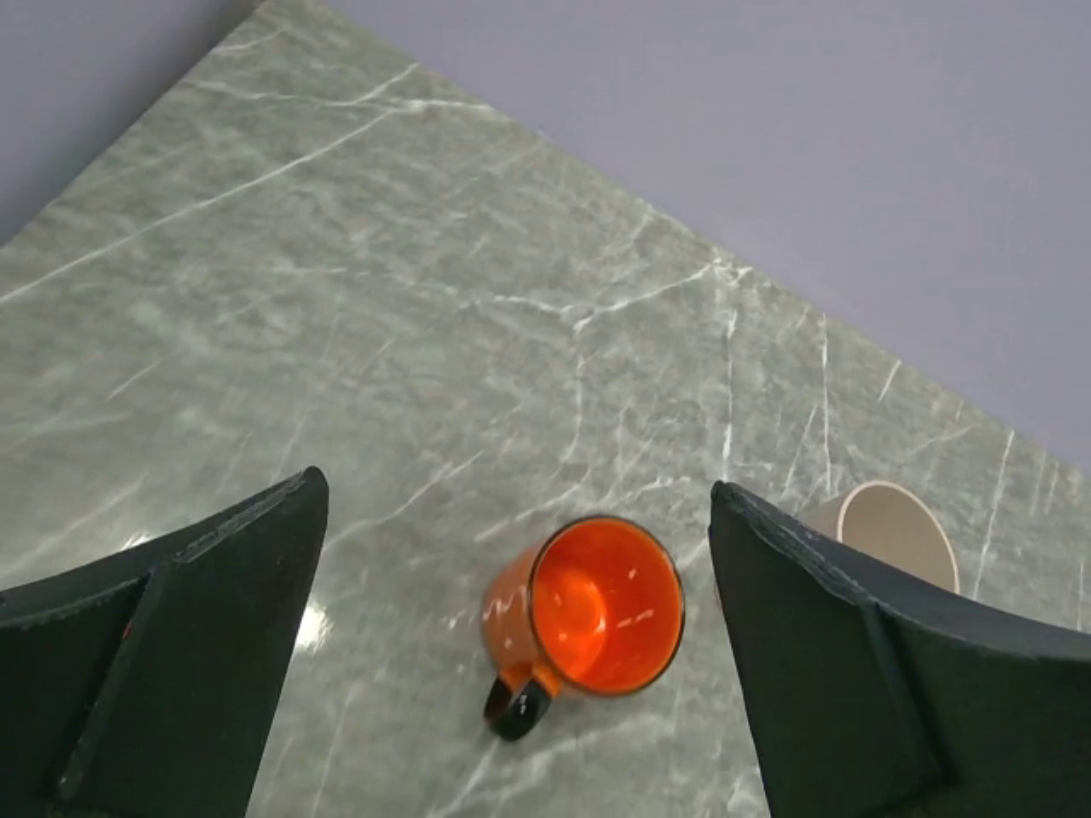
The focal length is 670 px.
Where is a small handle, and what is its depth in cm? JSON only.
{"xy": [513, 711], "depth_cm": 30.8}
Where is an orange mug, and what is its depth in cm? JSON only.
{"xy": [585, 612], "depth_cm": 39.5}
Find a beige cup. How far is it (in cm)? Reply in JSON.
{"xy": [880, 518], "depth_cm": 40.1}
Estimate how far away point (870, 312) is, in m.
0.606
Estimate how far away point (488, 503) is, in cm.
41.9
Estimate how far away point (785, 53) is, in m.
0.452
